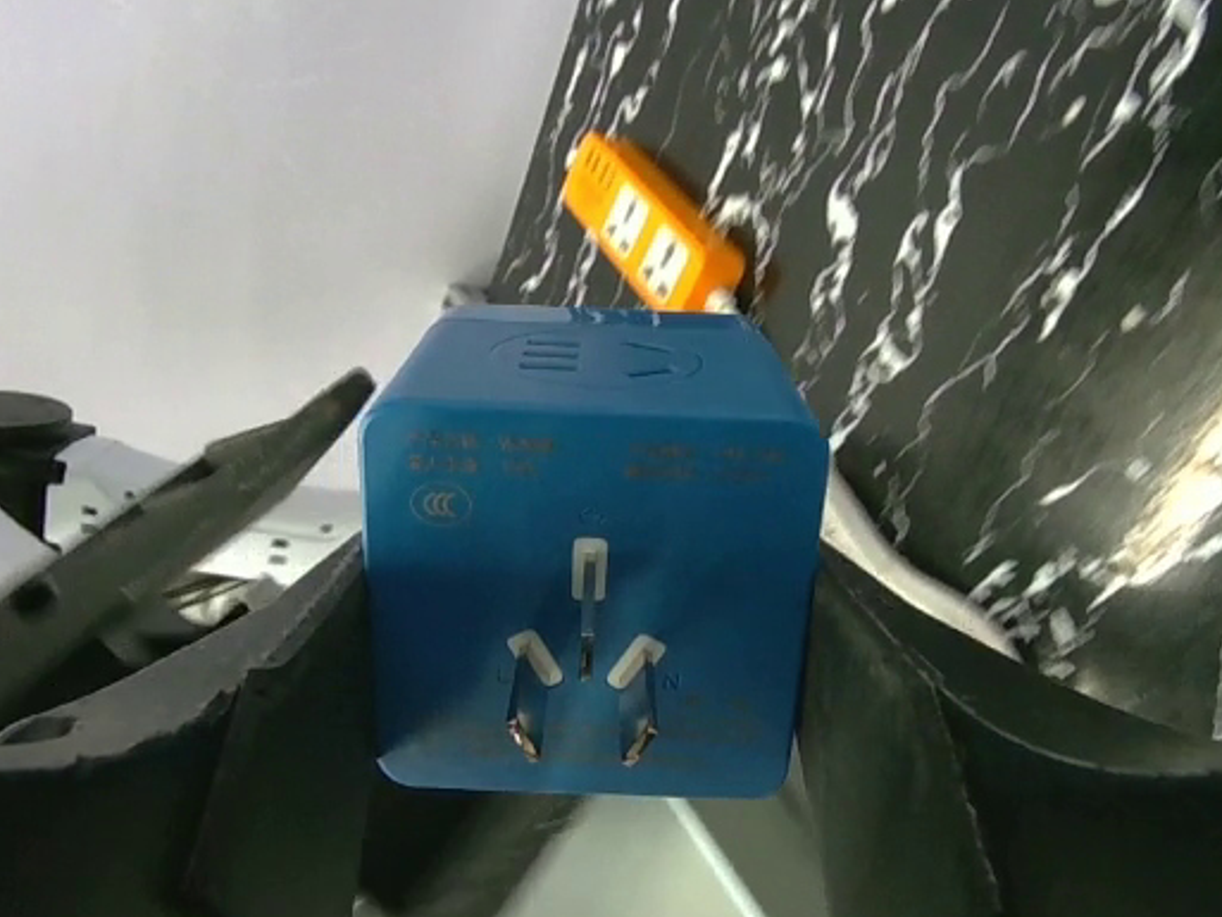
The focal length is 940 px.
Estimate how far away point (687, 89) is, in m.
0.576
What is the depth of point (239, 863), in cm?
8.3
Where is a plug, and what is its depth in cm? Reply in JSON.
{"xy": [594, 484], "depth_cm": 11.9}
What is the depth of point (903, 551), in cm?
43.7
